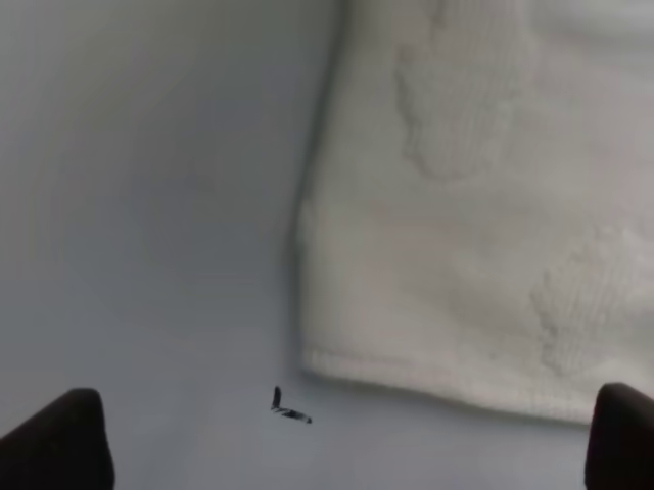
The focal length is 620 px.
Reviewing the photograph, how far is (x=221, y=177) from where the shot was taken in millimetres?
171

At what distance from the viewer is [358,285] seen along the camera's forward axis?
0.538 feet

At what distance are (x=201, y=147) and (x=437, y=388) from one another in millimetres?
93

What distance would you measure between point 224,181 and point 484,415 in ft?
0.320

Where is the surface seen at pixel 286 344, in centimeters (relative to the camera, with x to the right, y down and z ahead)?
(-1.2, 2.8, 17.8)

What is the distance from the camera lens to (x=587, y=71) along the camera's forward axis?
0.153 m

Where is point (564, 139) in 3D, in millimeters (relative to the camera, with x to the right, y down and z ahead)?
(59, -27, 157)

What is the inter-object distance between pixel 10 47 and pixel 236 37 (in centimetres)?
6.3

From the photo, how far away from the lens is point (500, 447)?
6.95 inches

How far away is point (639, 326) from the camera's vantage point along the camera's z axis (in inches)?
6.51

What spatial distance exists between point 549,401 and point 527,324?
23 mm

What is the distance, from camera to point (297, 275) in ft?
0.560

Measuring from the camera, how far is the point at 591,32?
0.151 metres

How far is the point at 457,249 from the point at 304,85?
5.9 cm

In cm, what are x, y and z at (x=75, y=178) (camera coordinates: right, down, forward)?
(-7.1, -1.9, 17.6)

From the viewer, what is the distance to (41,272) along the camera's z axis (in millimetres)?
183

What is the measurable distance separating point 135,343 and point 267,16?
0.099 metres

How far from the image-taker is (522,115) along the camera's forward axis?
0.156 meters
